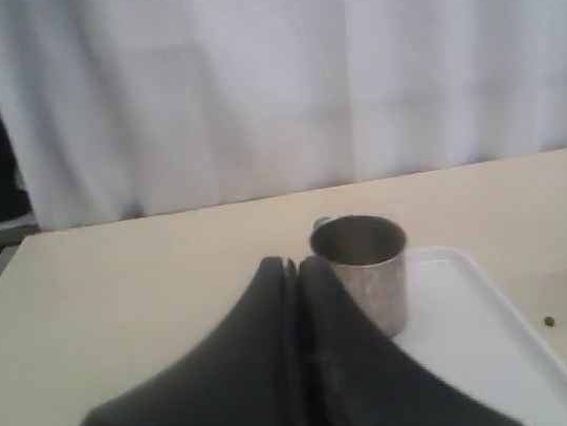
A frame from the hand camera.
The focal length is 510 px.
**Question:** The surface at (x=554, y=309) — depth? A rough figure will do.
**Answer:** ~0.46 metres

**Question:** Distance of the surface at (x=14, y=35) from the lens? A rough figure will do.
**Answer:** ~0.60 metres

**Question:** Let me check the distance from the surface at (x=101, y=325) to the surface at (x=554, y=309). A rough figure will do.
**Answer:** ~0.43 metres

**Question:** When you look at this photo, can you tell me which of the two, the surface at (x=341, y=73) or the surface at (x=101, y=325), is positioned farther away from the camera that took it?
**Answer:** the surface at (x=341, y=73)

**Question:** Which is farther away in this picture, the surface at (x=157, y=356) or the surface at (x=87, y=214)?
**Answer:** the surface at (x=87, y=214)

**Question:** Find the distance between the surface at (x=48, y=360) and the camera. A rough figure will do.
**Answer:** ~0.49 metres

